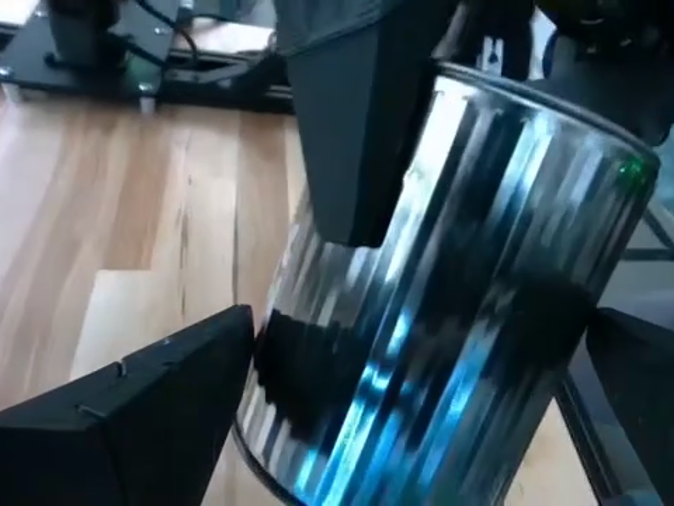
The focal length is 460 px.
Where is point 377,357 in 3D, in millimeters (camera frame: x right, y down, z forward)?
(8, 20, 87)

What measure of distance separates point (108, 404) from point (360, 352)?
4.3cm

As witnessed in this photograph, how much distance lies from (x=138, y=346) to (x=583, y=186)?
0.285 meters

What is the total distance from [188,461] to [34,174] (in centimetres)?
37.2

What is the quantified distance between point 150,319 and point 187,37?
35.2cm

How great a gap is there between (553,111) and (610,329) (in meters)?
0.049

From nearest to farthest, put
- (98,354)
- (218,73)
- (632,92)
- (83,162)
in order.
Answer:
1. (632,92)
2. (98,354)
3. (83,162)
4. (218,73)

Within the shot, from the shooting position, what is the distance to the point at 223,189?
0.400 m

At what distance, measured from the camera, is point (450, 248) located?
0.268ft

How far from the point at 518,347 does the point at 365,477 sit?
0.041 metres

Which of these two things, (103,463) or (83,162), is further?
(83,162)

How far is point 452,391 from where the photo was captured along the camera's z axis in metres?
0.087

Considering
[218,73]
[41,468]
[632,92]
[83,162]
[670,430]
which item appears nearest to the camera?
[41,468]

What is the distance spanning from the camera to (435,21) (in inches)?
3.05

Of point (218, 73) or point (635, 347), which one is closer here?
point (635, 347)

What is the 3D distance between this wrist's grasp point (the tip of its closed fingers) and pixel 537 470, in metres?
0.237

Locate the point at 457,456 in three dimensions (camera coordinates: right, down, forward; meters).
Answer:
(0.025, 0.042, 0.091)

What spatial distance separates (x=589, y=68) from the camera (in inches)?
5.30

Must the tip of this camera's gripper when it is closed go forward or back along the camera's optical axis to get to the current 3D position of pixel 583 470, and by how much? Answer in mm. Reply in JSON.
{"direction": "forward", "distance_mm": 178}

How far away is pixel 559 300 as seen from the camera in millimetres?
86

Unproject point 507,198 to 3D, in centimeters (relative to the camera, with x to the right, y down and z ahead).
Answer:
(3.1, -1.0, 7.9)

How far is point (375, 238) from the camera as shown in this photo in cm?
8.5

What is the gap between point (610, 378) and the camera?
9.2 centimetres

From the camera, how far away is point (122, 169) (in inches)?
15.53

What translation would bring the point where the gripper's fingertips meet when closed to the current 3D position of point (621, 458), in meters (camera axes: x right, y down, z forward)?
(0.175, 0.122, 0.184)

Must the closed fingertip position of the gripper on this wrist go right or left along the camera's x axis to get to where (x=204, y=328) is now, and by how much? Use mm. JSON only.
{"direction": "left", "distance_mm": 48}
